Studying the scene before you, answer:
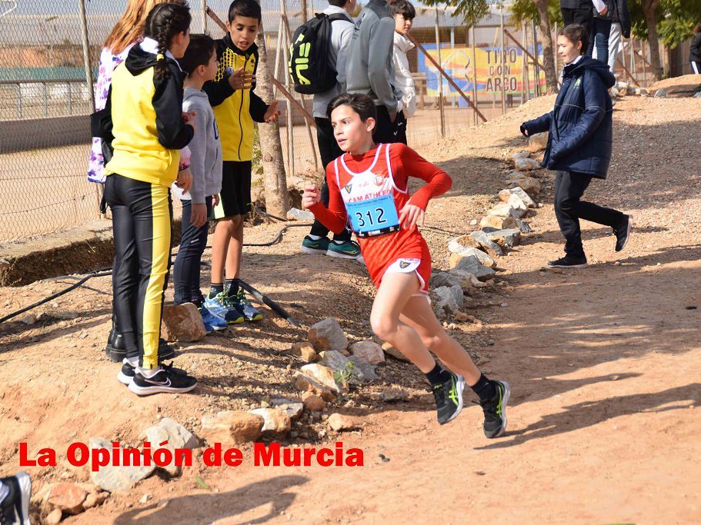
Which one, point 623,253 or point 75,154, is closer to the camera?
point 623,253

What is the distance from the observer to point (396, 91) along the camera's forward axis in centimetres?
665

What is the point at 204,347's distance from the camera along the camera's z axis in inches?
201

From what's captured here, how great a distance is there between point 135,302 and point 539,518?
7.60ft

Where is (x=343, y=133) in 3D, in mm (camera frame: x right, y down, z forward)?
(-34, -644, 4286)

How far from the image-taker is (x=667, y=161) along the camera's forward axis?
11497 millimetres

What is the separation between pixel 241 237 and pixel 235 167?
451 mm

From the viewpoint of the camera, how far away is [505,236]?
867cm

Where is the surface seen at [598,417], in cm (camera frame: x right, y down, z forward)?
(128, 80, 443)

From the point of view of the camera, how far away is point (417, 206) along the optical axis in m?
4.05

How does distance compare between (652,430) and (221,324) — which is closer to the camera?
(652,430)

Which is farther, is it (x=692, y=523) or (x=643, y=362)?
(x=643, y=362)

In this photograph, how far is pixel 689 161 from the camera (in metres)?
11.4

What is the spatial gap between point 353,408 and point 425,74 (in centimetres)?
2452

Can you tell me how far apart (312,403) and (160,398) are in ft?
2.66

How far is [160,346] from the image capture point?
4822mm

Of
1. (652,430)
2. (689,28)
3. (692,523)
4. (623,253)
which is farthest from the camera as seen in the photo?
(689,28)

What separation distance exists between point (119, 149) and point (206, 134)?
0.70 metres

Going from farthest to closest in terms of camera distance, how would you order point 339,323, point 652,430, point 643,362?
point 339,323 → point 643,362 → point 652,430

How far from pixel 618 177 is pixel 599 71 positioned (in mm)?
4069

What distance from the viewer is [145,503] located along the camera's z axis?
3931mm

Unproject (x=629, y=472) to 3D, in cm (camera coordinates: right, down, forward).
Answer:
(119, 90, 366)

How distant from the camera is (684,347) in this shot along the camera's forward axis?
5452 mm
